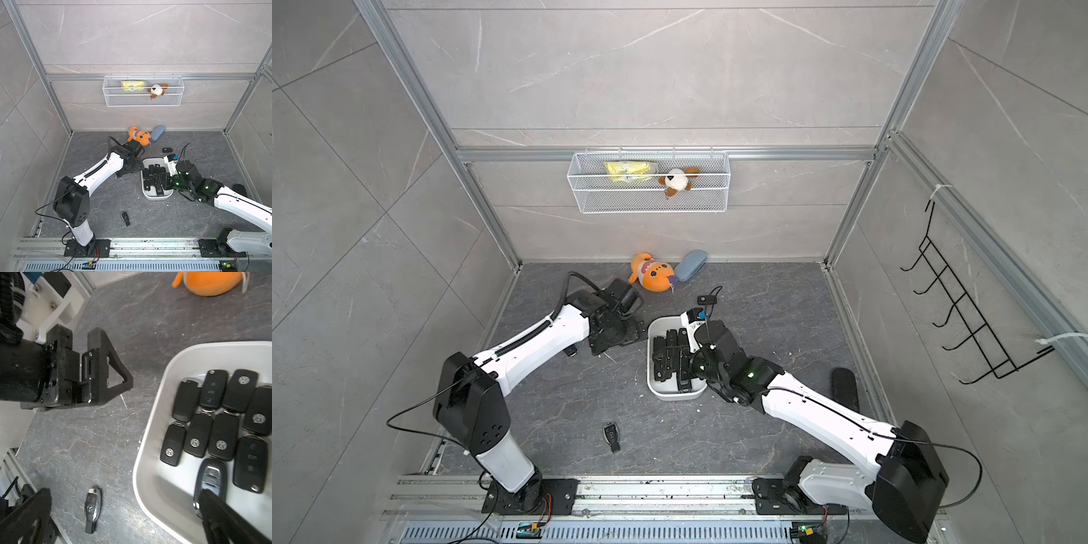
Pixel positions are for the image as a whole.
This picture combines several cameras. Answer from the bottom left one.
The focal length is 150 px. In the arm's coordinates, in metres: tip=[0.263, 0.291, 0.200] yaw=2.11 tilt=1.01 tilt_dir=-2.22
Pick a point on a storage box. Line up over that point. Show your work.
Storage box: pixel (141, 460)
Going straight down, the gripper lands at: (188, 489)
Offset right in the image ≈ -0.051 m
Offset up in the image ≈ 0.037 m
Image right, in the arm's axes = (cos(yaw), sin(yaw)) = (cos(2.11), sin(2.11)) = (-0.513, 0.858)
Image up, in the arm's axes = (-sin(yaw), cos(yaw)) = (-0.858, -0.513)
Move = offset right · image right + offset up · image up = -0.051 · (-0.513, 0.858) + 0.037 · (-0.858, -0.513) = (-0.006, -0.063) m
New position = tip + move = (0.263, 0.291) + (-0.006, -0.063) = (0.257, 0.228) m
Distance to move = √((-0.006)² + (-0.063)²) = 0.063 m
Lined up already (within 0.02 m)? 0.063 ≥ 0.02, so no
